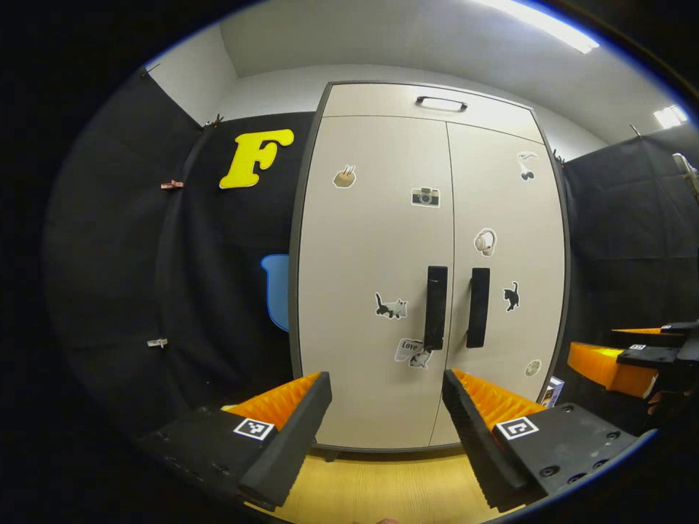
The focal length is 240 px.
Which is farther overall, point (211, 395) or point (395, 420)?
point (211, 395)

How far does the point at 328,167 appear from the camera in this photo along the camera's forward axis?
387 millimetres

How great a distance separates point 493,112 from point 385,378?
690 mm

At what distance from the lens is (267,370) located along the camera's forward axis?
2.522ft

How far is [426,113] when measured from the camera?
14.88 inches

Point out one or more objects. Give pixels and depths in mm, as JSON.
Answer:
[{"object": "pale double-door shoe cabinet", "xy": [387, 240], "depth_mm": 367}, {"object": "bar handle", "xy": [441, 103], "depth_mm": 376}, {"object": "small box", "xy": [552, 390], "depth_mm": 336}]

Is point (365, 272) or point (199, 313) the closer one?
point (365, 272)

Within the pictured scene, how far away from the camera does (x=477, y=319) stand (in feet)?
1.00

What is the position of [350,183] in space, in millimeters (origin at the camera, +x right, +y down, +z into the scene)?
(-1, -152, 380)

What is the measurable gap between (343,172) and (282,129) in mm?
696

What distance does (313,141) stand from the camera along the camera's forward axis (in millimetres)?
396

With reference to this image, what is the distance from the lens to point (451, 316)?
1.135ft

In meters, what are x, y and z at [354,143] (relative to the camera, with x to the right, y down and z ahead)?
(0.001, -0.253, 0.387)

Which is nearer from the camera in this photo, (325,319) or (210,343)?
(325,319)

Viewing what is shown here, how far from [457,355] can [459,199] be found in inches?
12.27

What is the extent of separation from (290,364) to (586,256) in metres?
1.31

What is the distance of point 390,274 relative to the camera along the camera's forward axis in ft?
1.19

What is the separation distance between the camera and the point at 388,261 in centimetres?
36.5
